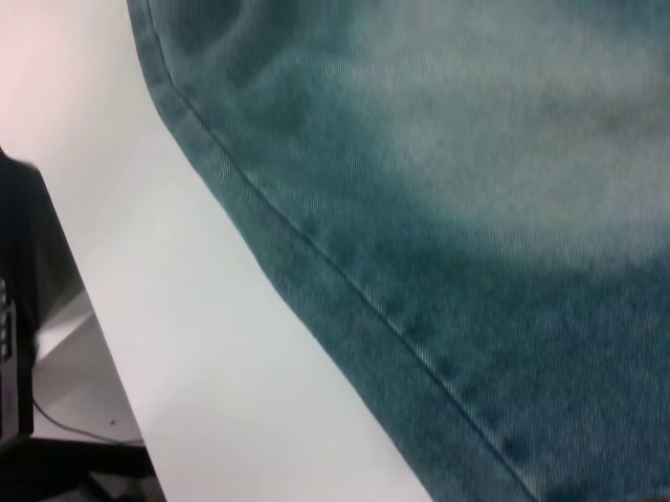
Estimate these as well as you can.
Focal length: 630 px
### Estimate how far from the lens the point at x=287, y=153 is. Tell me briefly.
Somewhere near 320 mm.

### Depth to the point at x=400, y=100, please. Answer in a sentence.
It's roughly 294 mm from the lens.

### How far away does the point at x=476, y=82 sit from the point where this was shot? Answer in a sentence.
The depth is 275 mm.

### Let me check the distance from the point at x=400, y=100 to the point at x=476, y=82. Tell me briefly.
Somewhere around 37 mm.

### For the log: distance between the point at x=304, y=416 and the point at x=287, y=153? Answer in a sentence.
It comes to 131 mm.

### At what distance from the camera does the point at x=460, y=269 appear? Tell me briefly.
Somewhere near 251 mm.

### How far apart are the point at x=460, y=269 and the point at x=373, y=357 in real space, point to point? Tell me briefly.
Roughly 50 mm.

